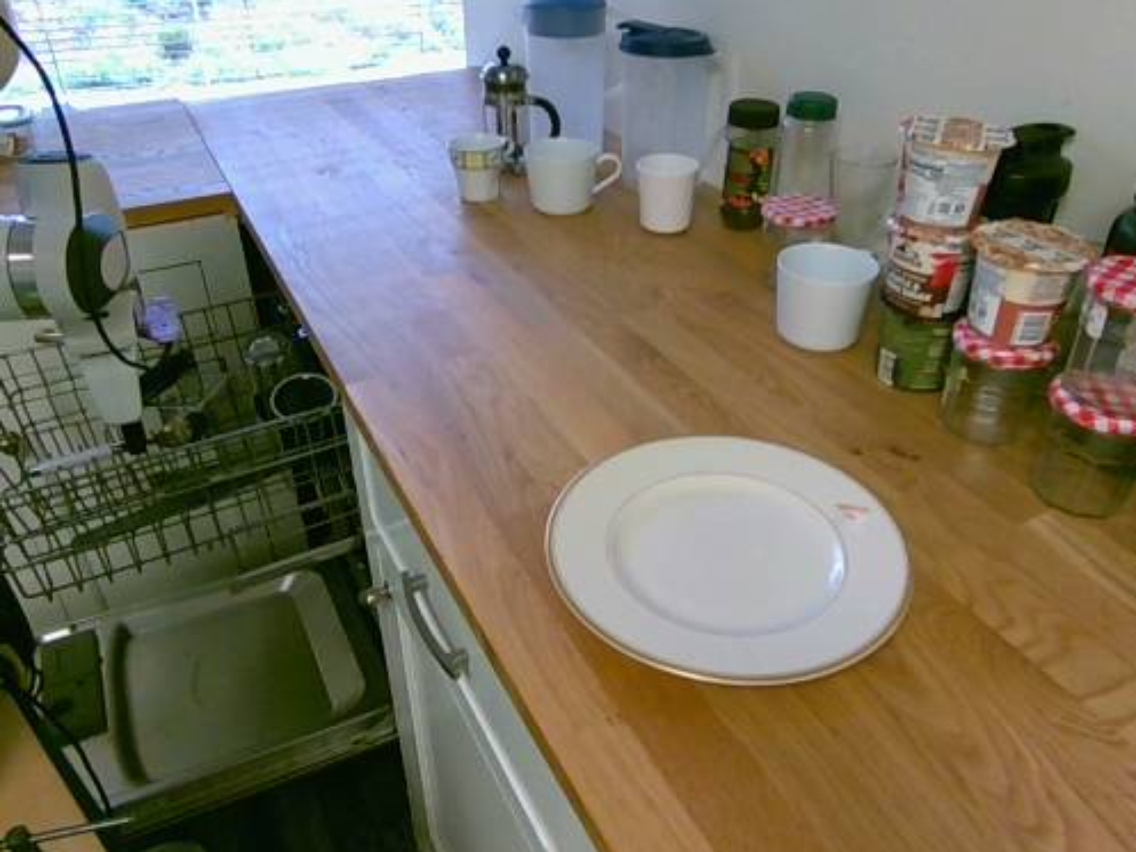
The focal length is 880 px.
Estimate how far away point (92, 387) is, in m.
0.87
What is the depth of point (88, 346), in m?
0.86
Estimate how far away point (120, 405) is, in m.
0.89
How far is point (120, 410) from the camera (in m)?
0.89
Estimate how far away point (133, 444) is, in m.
1.01
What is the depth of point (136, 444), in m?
1.01
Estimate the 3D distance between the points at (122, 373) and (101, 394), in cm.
2.8
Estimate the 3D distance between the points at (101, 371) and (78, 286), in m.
0.12
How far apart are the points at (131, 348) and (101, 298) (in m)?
0.09
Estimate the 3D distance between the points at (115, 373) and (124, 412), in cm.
4.3
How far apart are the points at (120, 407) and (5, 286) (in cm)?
16.8
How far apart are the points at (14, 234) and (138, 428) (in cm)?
29.6
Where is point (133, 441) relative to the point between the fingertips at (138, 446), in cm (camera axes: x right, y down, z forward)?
0.2, -0.6, -1.5
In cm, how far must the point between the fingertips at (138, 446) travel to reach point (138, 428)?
3.5
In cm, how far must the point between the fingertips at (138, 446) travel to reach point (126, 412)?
14.8
